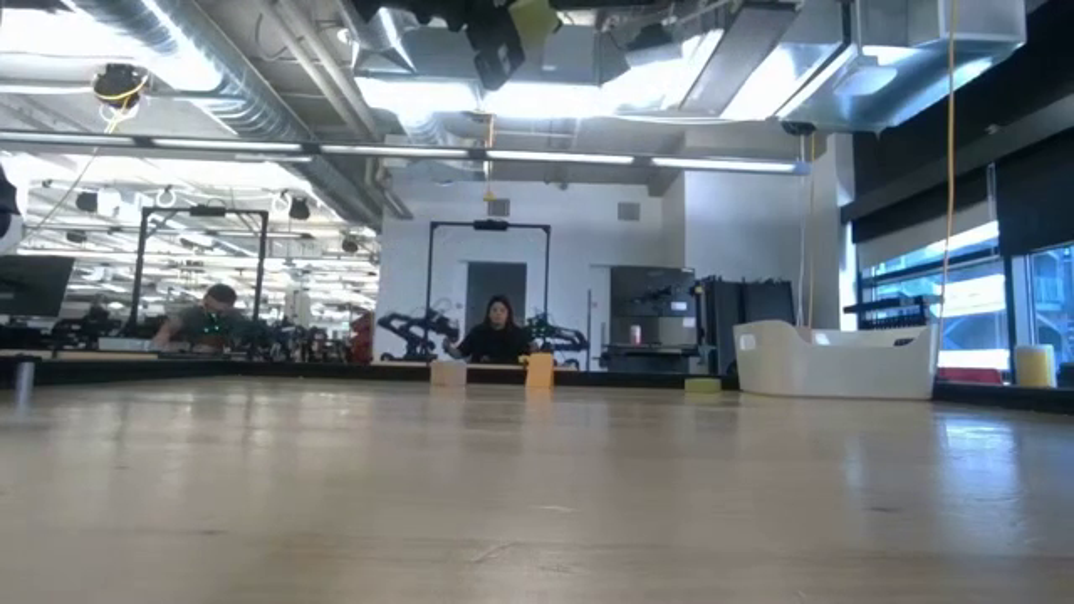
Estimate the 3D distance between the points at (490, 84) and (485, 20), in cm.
6.2
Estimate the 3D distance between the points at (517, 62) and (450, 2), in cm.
9.8
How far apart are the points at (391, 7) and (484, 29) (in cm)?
11.6
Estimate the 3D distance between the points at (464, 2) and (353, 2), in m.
0.12
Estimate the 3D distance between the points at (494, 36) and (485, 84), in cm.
6.1
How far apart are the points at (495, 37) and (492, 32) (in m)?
0.005
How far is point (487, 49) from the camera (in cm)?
49.8
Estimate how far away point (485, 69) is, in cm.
52.0
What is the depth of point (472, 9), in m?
0.49
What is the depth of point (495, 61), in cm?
54.3
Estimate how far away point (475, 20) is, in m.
0.49
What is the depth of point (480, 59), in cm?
52.0
